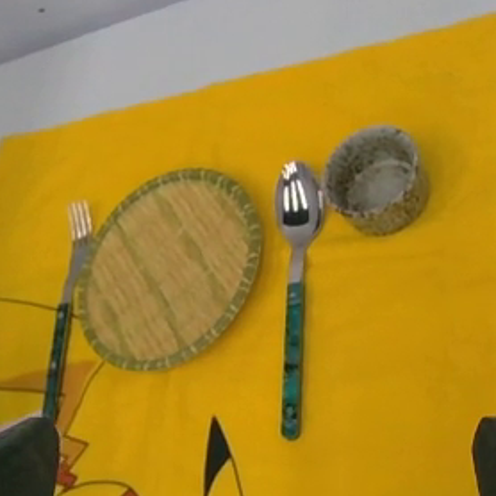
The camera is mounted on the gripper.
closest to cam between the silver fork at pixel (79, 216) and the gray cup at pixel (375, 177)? The gray cup
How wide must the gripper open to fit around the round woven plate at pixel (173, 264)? Around 7 inches
